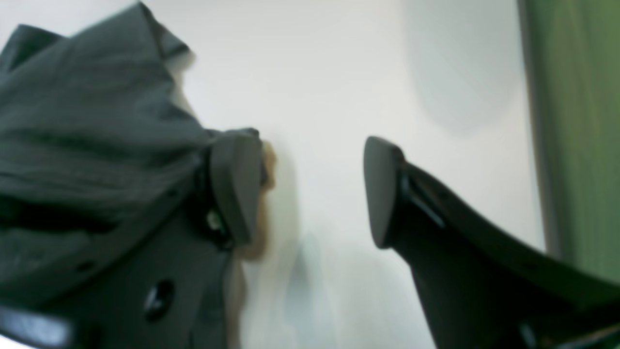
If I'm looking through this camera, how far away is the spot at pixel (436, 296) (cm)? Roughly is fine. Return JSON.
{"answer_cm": 7}
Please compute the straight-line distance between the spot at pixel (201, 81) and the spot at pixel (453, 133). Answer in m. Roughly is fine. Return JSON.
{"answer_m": 0.18}
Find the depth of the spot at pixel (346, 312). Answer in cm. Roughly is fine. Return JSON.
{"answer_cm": 15}
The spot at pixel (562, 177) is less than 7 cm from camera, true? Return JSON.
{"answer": false}
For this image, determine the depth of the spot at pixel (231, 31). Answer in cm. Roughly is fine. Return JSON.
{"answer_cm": 20}
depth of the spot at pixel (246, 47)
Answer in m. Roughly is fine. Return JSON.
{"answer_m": 0.20}
